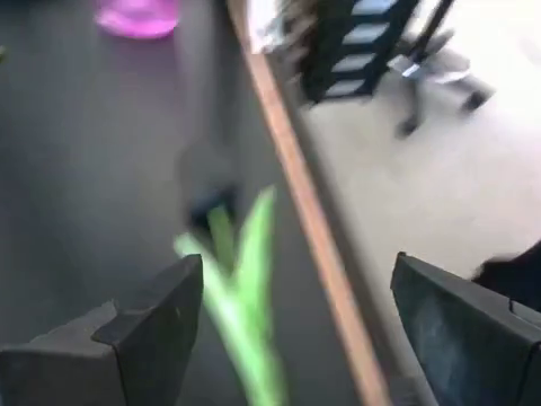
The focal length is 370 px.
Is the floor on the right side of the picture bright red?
No, the floor there is a pale, off-white colour.
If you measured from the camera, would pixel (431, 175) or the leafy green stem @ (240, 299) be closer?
the leafy green stem @ (240, 299)
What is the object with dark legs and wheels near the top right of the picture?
It looks like the wheeled base of an office chair.
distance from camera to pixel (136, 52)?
30.4 centimeters
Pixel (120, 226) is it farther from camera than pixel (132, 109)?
no
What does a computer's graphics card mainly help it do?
It helps the computer produce the images shown on a screen.
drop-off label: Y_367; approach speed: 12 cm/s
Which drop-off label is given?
The drop-off label is Y_367.
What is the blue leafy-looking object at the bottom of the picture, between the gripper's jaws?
It's bright green, not blue.
